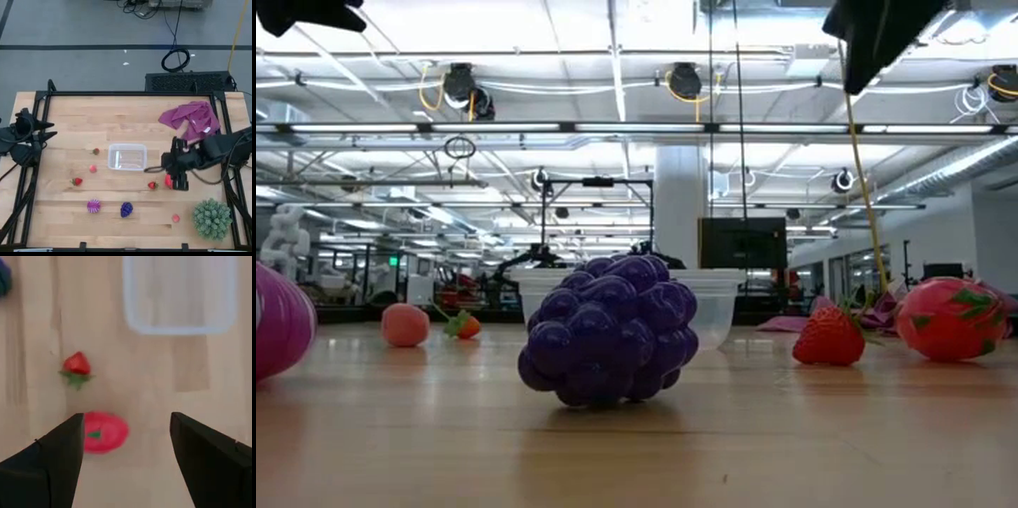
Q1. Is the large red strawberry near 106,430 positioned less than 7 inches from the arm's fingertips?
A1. yes

